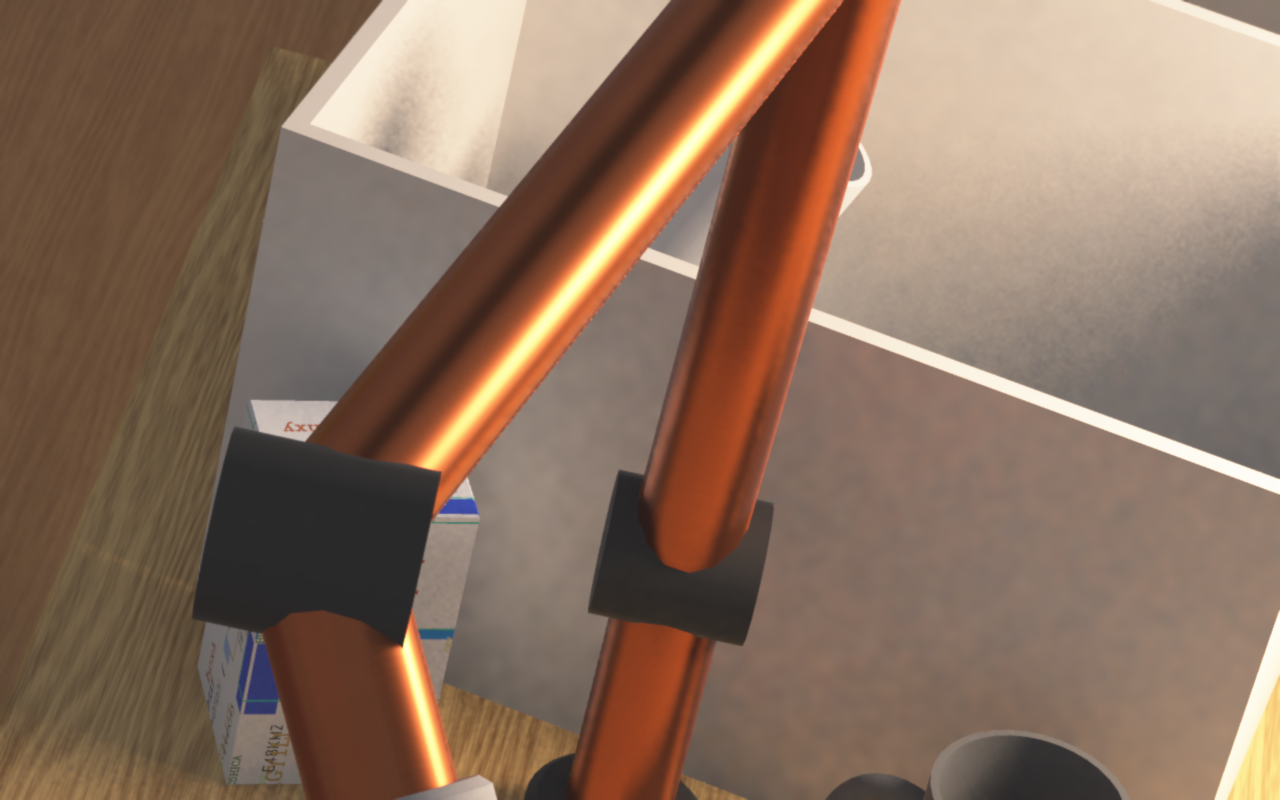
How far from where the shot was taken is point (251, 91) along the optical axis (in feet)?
12.58

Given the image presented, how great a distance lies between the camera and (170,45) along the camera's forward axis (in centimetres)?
386.1

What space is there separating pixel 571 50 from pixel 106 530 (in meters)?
0.31

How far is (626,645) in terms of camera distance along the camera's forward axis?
1918 millimetres

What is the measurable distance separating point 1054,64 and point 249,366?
374 millimetres

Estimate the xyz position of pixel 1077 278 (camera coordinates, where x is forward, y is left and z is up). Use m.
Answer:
(2.231, -0.182, 0.051)

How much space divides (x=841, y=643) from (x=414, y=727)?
60.6cm

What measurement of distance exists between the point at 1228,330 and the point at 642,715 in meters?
0.40

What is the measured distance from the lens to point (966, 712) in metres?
2.00

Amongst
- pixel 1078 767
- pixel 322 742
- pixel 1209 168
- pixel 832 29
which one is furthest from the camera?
pixel 1209 168

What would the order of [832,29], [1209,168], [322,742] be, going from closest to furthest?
[322,742], [832,29], [1209,168]

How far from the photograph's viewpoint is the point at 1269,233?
7.183 ft

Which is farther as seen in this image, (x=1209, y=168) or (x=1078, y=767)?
(x=1209, y=168)

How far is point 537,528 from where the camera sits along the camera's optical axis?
2.02m

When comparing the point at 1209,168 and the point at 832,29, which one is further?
the point at 1209,168

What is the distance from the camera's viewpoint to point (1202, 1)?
3921mm

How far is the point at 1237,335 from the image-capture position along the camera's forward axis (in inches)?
87.40

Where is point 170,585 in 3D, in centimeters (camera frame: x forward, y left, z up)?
(208.8, 18.3, -7.2)

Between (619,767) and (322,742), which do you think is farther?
(619,767)

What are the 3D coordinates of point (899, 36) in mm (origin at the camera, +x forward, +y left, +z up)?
(2199, -106, 149)

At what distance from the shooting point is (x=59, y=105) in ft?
12.38

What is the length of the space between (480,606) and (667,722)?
0.14 m

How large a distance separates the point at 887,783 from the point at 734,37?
1.465 feet
